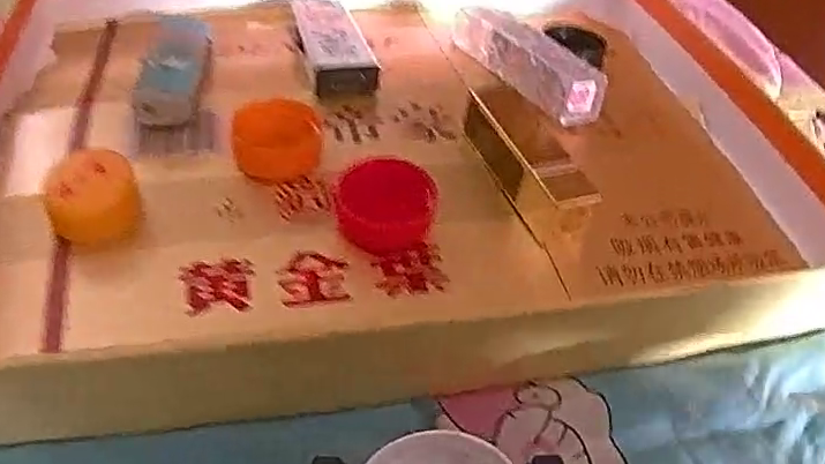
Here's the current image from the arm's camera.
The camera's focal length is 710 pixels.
### Suppose this picture is shown in an ordinary, unmirrored preview. Does the yellow cap at x=91, y=199 appear on the right or left side of the red cap at x=385, y=204?
left

### If the arm must approach the red cap at x=385, y=204 from the side without crossing over the yellow cap at x=91, y=199 in the image, should it come from the left or right?
right

